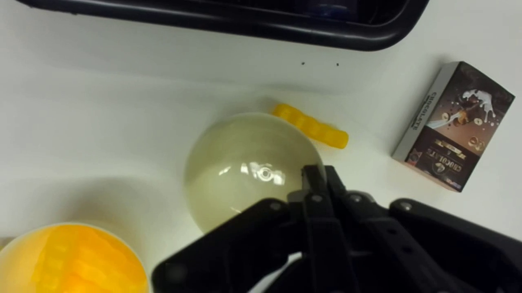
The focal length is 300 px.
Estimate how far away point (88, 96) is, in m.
0.18
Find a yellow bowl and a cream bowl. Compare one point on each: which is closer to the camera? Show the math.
Yellow bowl: at (24, 256), depth ~ 16.0 cm
Cream bowl: at (244, 187), depth ~ 18.1 cm
Compare the depths: 16.0 < 18.1
Closer to the camera: yellow bowl
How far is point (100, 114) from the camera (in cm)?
18.3
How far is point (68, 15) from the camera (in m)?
0.17
